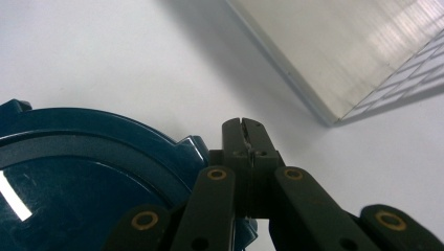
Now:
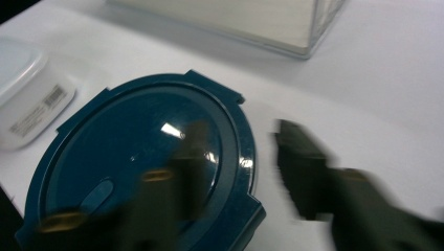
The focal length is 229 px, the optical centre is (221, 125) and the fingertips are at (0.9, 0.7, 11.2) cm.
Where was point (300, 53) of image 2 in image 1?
[329, 120]
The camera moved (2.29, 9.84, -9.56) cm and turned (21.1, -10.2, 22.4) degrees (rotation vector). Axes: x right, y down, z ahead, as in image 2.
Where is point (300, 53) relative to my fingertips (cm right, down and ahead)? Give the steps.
In image 1: (329, 120)
Lens distortion: small
Corrected for the turn = (329, 120) rotated by (-21.1, 10.2, -22.4) degrees = (393, 153)
Parallax in y = 153 - 53 = 100 px
Pixels from centre = 153 - 125 = 28 px
Depth = (focal length * move down - pixels from centre * move ahead) / parallax = (229 * 9.84 - 28 * (-9.56)) / 100 = (2253.36 - (-267.68)) / 100 = 2521.04 / 100 = 25.2 cm
Right of the camera = (x - centre x) * depth / focal length = (300 - 221) * 25.2 / 229 = 8.7 cm
Down from the camera = (y - centre y) * depth / focal length = (53 - 125) * 25.2 / 229 = -7.9 cm
From the fingertips = (right, down, depth) - fingertips = (8.7, -7.9, 25.2) - (0.9, 0.7, 11.2) = (7.8, -8.6, 14.0) cm
Between the fingers? no
